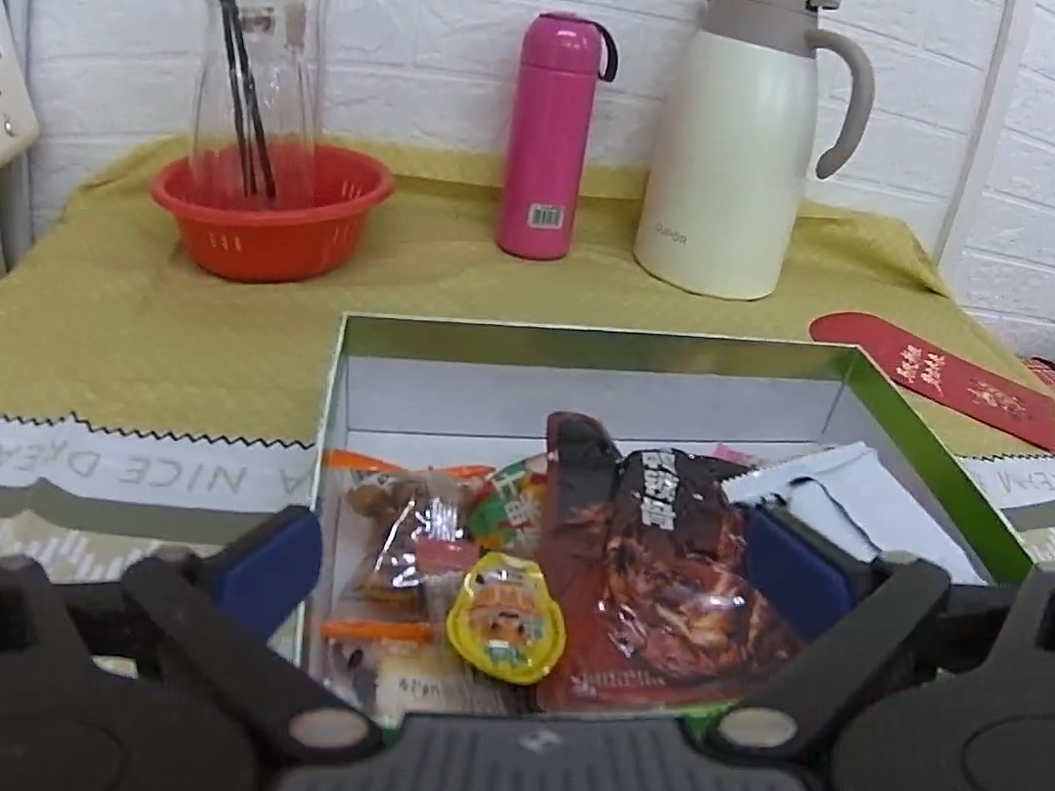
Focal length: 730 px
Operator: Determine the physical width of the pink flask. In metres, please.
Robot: 0.062
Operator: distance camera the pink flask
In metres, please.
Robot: 0.531
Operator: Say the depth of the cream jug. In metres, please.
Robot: 0.535
